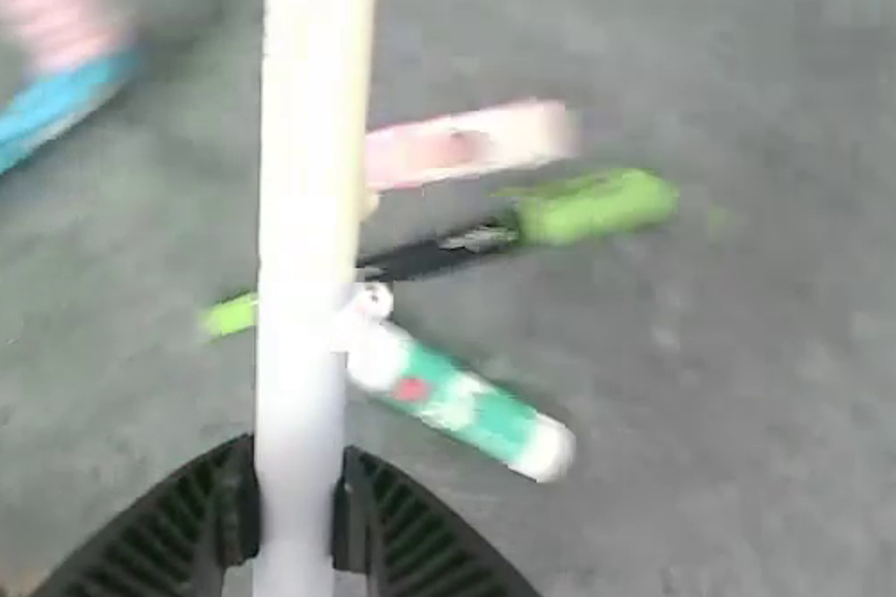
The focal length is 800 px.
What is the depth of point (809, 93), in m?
0.245
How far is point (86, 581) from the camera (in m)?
0.095
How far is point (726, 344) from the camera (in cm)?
26.4
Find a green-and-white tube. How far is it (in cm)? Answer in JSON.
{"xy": [410, 376], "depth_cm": 23.6}
